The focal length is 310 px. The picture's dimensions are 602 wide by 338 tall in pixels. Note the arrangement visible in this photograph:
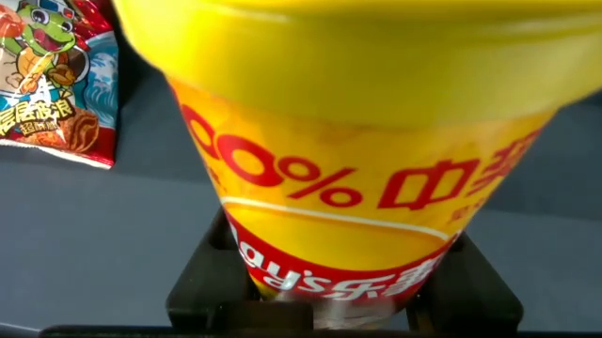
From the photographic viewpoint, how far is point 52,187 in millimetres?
280

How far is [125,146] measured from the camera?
310 millimetres

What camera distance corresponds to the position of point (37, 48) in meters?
0.268

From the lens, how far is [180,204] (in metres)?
0.267

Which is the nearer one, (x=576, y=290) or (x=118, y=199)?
(x=576, y=290)

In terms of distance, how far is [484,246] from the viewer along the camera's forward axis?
9.07 inches

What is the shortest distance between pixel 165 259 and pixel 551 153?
1.169 ft

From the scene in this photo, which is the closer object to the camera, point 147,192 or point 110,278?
point 110,278

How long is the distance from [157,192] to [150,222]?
0.096ft

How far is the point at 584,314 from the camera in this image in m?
0.200

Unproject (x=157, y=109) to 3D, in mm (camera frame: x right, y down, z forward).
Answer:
(-159, -68, 344)

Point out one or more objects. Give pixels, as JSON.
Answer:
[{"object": "can", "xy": [357, 188]}]

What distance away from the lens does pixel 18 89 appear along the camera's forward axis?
0.880 ft

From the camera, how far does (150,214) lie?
0.261 metres

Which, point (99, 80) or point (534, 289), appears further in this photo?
point (99, 80)

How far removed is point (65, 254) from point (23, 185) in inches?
3.87

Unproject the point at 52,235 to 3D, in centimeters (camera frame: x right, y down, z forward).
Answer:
(-20.3, 5.4, 25.0)
